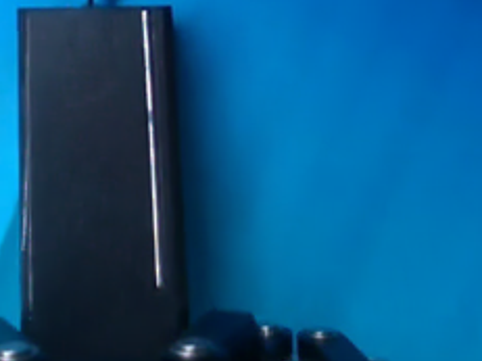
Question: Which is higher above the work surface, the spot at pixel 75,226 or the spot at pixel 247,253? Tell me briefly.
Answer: The spot at pixel 75,226 is higher.

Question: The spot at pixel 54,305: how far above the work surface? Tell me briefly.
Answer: Its height is 1.1in.

